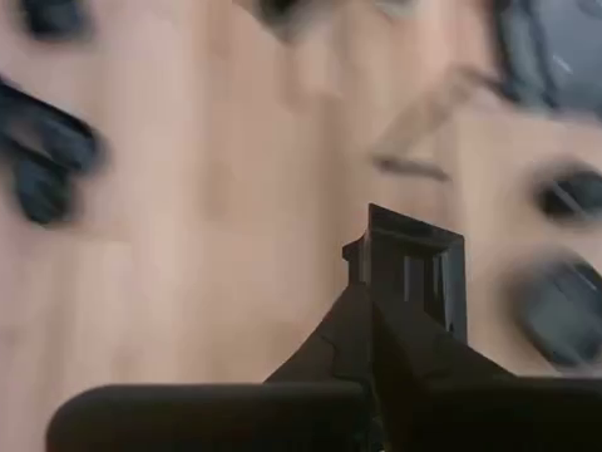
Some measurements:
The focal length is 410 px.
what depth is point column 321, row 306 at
About 17 inches.
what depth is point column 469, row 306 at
About 12 inches.
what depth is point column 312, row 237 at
About 17 inches.
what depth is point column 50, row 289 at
About 15 inches.
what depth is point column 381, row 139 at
About 19 inches.
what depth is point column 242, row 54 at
About 19 inches.
